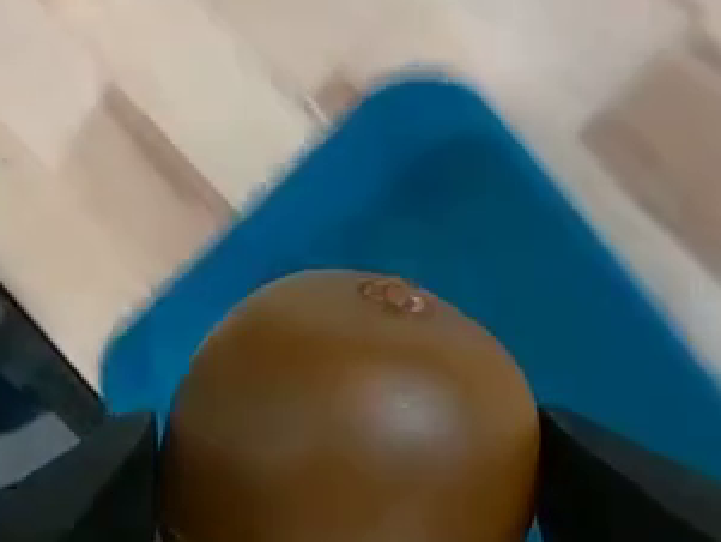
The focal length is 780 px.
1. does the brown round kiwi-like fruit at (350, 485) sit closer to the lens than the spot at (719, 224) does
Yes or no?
yes
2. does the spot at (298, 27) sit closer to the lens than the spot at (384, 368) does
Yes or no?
no
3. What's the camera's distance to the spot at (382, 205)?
approximately 23.8 cm
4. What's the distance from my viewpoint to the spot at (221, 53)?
approximately 24.5 cm
